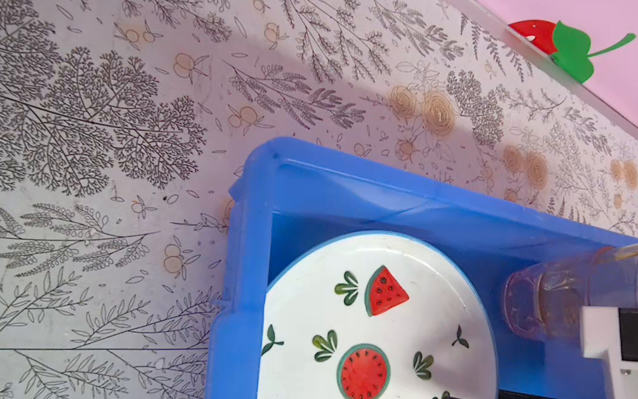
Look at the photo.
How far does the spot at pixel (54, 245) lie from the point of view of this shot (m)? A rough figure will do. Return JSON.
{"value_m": 0.24}
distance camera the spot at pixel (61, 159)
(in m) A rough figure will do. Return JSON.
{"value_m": 0.25}
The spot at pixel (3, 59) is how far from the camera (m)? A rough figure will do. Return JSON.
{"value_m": 0.25}
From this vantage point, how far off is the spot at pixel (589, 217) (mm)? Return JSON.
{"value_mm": 469}
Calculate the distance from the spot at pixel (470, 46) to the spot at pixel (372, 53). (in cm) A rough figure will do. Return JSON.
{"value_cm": 13}
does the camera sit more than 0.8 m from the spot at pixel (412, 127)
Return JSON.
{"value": false}
